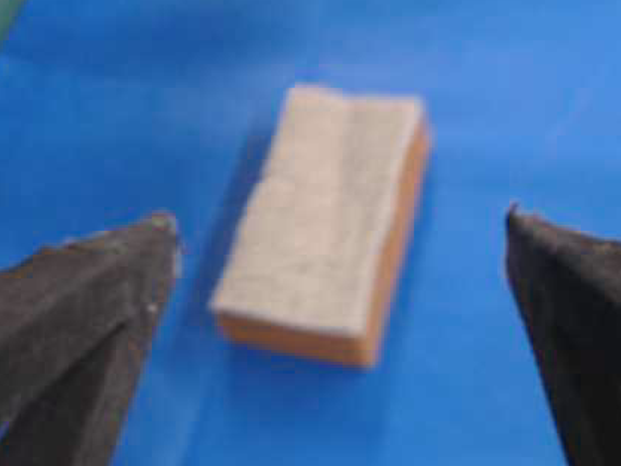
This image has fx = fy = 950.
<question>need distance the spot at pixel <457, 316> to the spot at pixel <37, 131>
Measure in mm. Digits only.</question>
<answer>216</answer>
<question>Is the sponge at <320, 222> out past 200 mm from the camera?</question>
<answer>Yes.</answer>
